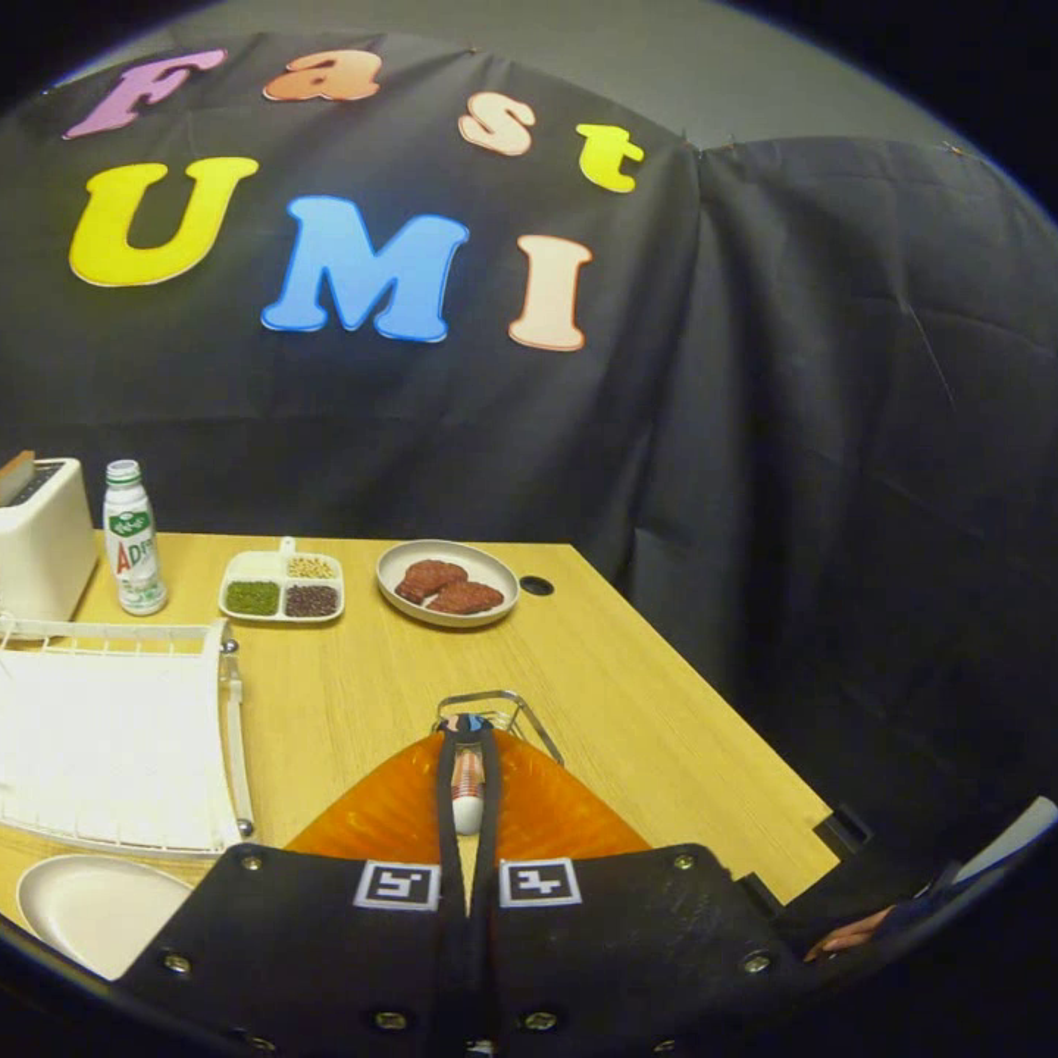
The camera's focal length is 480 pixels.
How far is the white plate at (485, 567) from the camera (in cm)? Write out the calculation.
Physical size ≈ 19.6 cm
Edges: (376, 568), (517, 599)
Apparent size = √((517 − 376)² + (599 − 568)²) = 144 px
Distance from the camera = focal length × physical size ÷ apparent size = 480 × 19.6 ÷ 144 = 65.3 cm
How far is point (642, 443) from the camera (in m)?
1.076
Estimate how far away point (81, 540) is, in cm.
44.0
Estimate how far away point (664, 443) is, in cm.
104.9
